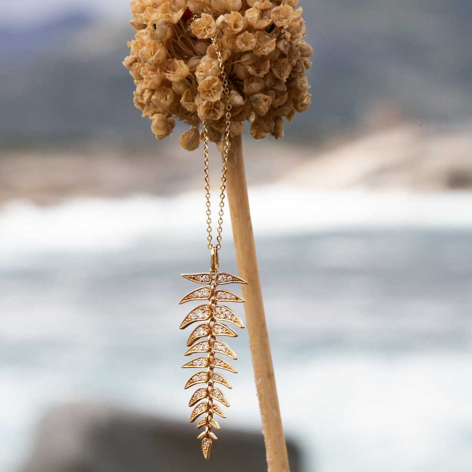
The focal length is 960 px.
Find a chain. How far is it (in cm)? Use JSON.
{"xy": [223, 153], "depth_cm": 19.9}
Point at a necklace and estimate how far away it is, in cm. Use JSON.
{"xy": [213, 302], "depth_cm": 20.1}
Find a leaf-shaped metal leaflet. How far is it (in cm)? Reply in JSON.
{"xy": [198, 277], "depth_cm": 20.0}
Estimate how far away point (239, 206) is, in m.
0.206
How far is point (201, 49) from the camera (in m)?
0.197
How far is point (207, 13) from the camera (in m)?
0.196
